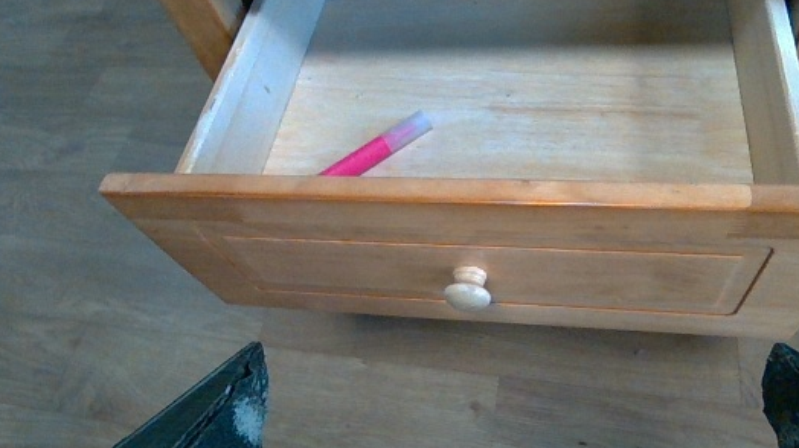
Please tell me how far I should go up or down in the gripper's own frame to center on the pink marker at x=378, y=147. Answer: Move 9.5 centimetres down.
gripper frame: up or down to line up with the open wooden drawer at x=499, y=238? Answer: The gripper should go down.
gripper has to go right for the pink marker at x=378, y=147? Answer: no
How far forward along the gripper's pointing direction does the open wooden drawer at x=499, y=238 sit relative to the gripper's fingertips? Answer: 17.4 centimetres more.
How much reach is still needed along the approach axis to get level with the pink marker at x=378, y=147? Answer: 31.2 centimetres along the approach axis.
